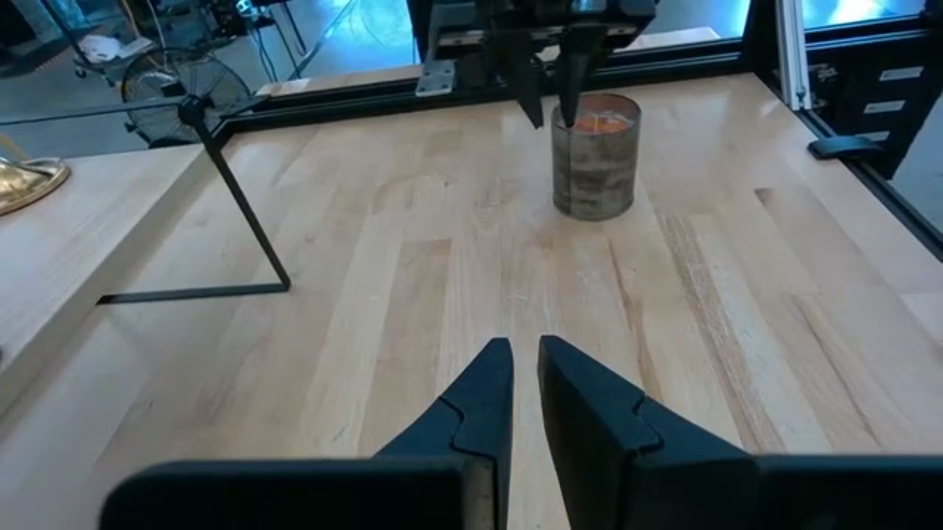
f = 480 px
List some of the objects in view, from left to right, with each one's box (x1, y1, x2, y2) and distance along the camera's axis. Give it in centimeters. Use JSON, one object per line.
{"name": "black metal bracket", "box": [0, 96, 292, 305], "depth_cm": 31.7}
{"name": "gray metal cup", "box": [551, 94, 641, 221], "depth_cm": 39.6}

